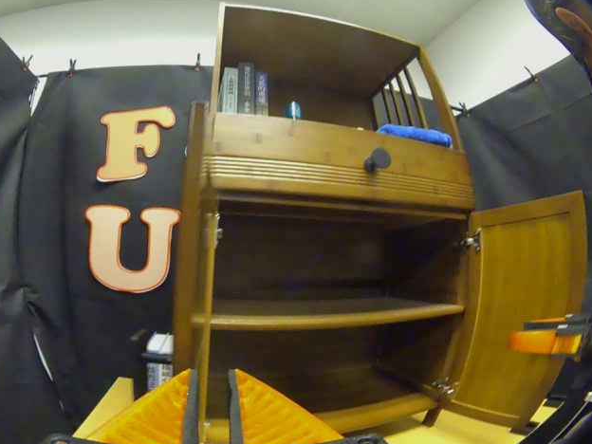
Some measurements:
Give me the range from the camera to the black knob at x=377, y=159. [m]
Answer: Looks like 0.498 meters.
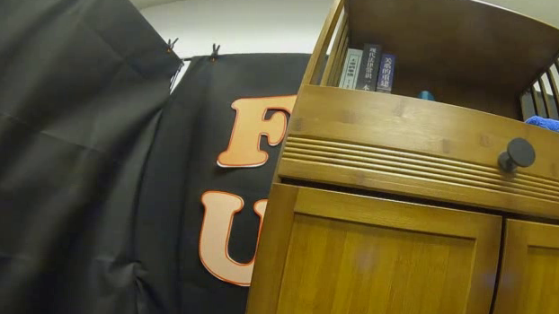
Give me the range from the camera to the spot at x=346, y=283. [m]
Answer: Looks like 0.266 meters.
